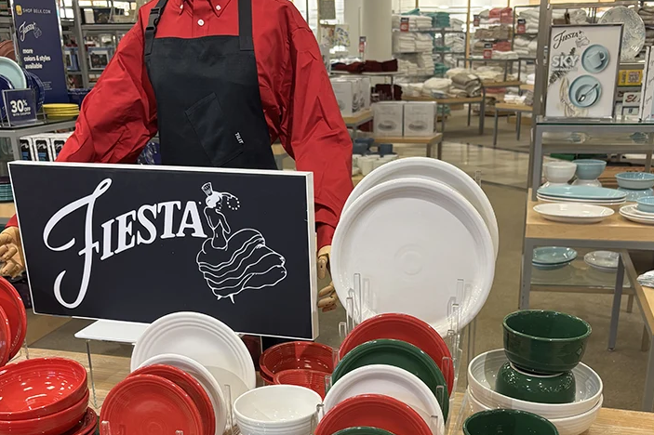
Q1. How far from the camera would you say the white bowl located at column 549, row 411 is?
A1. about 182.5 cm

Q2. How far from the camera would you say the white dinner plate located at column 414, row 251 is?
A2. about 201.4 cm

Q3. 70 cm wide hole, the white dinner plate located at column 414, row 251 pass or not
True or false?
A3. true

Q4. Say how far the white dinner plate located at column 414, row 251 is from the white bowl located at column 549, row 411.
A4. about 40.0 cm

